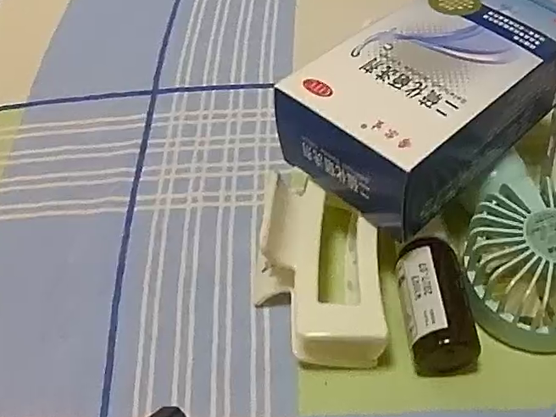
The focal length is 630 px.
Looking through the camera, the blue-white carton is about 8 in away.
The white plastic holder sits 9 in from the camera.
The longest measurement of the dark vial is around 2 in.
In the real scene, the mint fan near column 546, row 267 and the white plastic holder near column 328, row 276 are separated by 3 in, point to point.
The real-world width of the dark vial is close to 1 in.
